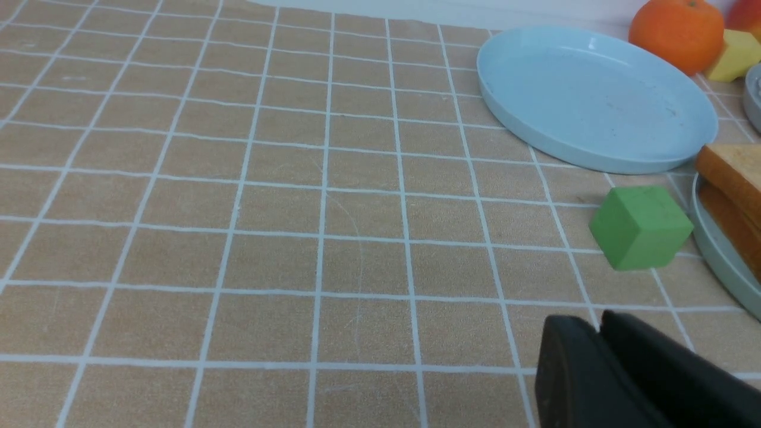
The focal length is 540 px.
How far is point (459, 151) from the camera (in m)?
0.36
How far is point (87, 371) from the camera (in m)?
0.22
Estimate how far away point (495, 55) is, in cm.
44.0
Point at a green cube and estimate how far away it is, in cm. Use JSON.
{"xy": [641, 227], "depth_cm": 28.5}
